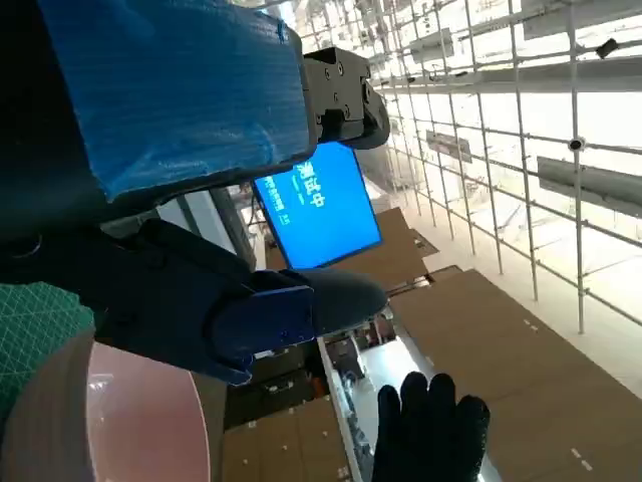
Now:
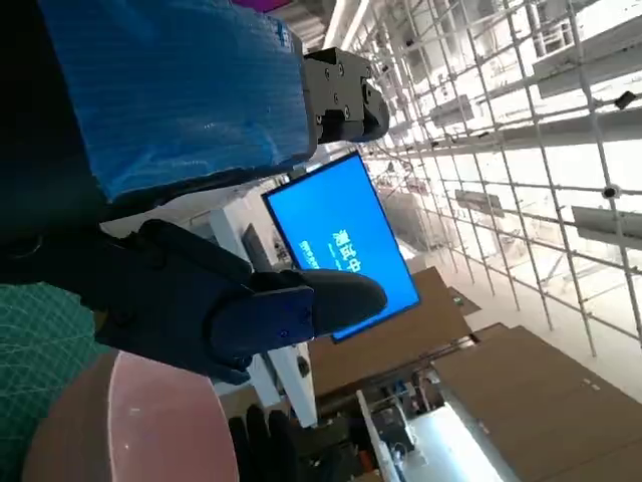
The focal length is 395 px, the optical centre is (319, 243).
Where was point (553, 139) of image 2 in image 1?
[530, 85]
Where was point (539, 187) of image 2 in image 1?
[509, 134]
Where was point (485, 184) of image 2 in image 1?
[456, 127]
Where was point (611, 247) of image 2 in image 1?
[567, 199]
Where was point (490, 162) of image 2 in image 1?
[464, 104]
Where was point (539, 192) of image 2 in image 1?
[508, 139]
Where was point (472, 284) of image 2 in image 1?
[434, 227]
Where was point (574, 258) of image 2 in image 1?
[532, 208]
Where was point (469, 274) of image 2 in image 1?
[432, 217]
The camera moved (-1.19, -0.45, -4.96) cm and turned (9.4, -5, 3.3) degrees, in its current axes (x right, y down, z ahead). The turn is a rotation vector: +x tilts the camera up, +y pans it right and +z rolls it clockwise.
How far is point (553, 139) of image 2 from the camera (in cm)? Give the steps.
Match in image 1: (530, 85)
Lens distortion: small
Without the rotation = (530, 85) rotated by (-9.4, 5, -3.3) degrees = (556, 138)
Disparity in x = 556 - 553 = 3 px, too small to triangulate
Depth ≈ 296.8 cm
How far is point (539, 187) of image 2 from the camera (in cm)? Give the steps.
Match in image 1: (509, 134)
Lens distortion: small
Without the rotation = (509, 134) rotated by (-9.4, 5, -3.3) degrees = (541, 186)
Disparity in x = 541 - 539 = 2 px, too small to triangulate
Depth ≈ 353.8 cm
